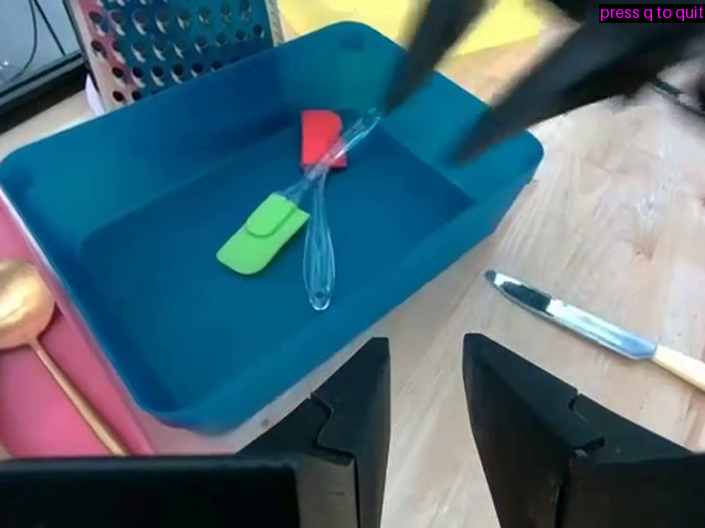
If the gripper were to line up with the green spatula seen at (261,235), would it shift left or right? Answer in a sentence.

For alignment with the green spatula seen at (261,235), the direction of travel is left.

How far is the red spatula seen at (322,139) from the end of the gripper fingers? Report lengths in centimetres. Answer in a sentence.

The gap between the jaw tips and the red spatula seen at (322,139) is about 27.2 cm.

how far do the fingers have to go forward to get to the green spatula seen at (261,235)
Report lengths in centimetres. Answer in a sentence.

Along the tool axis, the green spatula seen at (261,235) sits beyond the tool tip by 19.2 cm.

